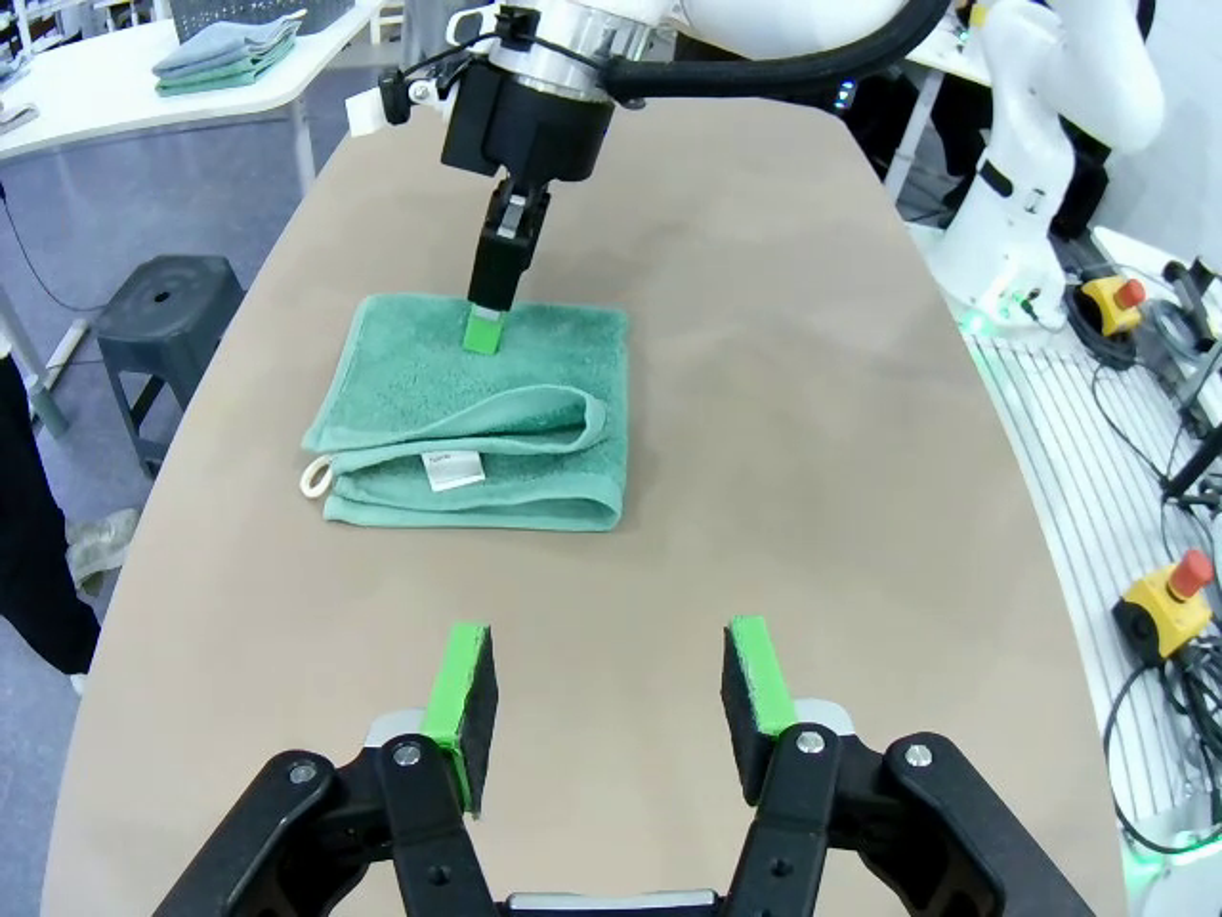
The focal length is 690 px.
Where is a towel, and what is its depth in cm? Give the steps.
Position in the image: (541, 409)
Edges: (322, 408), (626, 415)
Span in pixels = sqrt((626 - 322)^2 + (415 - 408)^2) = 304 px
True span ≈ 19.1 cm
Depth = focal length * true span / span in pixels = 690 * 19.1 / 304 = 43.4 cm
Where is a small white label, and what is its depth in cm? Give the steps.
Position in the image: (451, 469)
Edges: (427, 473), (479, 461)
Span in pixels = sqrt((479 - 427)^2 + (473 - 461)^2) = 53 px
True span ≈ 3.2 cm
Depth = focal length * true span / span in pixels = 690 * 3.2 / 53 = 41.7 cm
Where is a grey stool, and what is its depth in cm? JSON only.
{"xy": [167, 316], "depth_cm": 110.2}
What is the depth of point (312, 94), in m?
2.562
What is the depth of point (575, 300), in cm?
50.9
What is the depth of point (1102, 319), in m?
0.811
